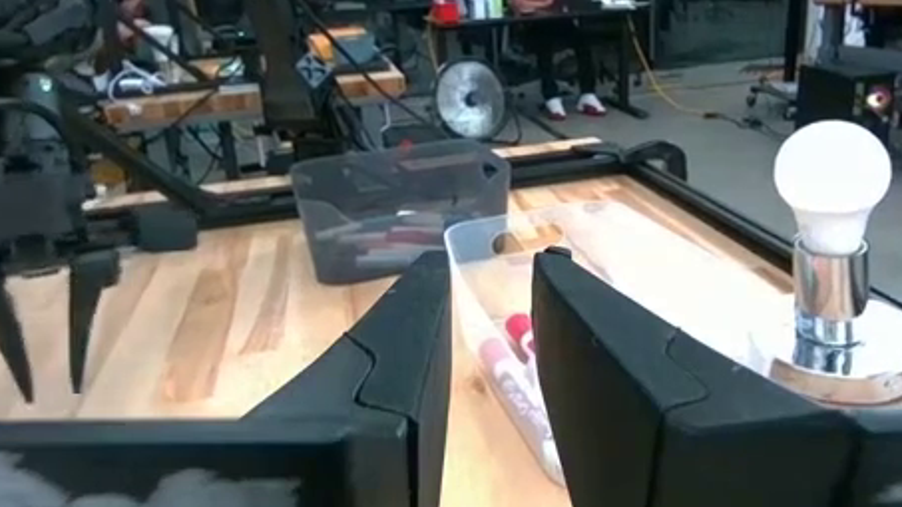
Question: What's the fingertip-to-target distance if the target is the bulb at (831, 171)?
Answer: The gap is 0.322 meters.

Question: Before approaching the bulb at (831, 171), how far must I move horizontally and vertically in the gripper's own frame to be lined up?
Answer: Move the gripper 0.205 meters right and 0.069 meters down.

